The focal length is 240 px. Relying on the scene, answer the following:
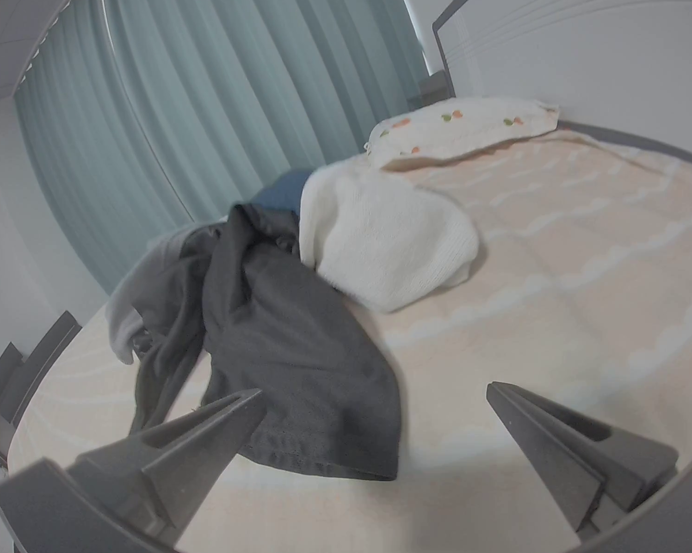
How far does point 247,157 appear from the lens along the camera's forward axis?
127.7 cm

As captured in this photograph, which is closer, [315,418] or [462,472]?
[462,472]

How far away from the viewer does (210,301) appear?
19.1cm

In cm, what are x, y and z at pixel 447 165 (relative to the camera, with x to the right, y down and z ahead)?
(19.0, -21.2, 40.2)

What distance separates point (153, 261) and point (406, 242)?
0.302m

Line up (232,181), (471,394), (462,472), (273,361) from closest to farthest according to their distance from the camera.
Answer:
1. (462,472)
2. (471,394)
3. (273,361)
4. (232,181)

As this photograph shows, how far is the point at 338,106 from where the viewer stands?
1123 mm

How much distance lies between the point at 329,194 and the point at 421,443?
0.160 metres

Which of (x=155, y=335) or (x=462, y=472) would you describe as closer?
(x=462, y=472)

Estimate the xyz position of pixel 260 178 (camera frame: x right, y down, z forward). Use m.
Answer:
(-0.527, -0.584, 1.353)

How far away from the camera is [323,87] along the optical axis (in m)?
1.063

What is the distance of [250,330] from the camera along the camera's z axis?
0.160 meters

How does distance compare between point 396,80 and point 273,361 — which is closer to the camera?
point 273,361

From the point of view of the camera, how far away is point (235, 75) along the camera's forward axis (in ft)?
3.296

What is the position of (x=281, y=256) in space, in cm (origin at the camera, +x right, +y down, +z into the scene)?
(-5.3, -1.6, 19.2)

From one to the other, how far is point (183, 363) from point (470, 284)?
0.925 feet

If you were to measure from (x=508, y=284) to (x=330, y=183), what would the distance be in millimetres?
147

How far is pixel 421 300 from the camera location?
0.174m

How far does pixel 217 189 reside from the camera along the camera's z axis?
4.555 ft

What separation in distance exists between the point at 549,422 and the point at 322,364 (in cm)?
11.6

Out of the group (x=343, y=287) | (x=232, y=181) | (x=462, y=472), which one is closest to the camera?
(x=462, y=472)

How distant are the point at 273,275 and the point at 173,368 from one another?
159 millimetres

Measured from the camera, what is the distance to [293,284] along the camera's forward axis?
0.174 m
